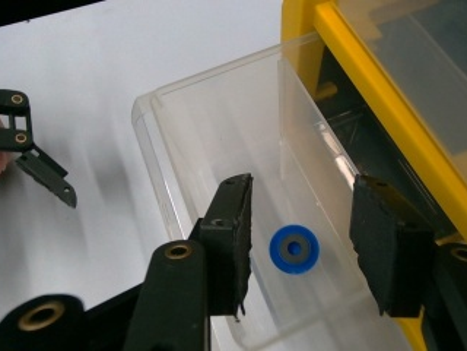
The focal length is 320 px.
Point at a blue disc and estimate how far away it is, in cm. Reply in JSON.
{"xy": [294, 244], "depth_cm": 19.2}
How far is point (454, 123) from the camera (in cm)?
10.9
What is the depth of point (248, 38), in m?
0.302
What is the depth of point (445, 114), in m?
0.111
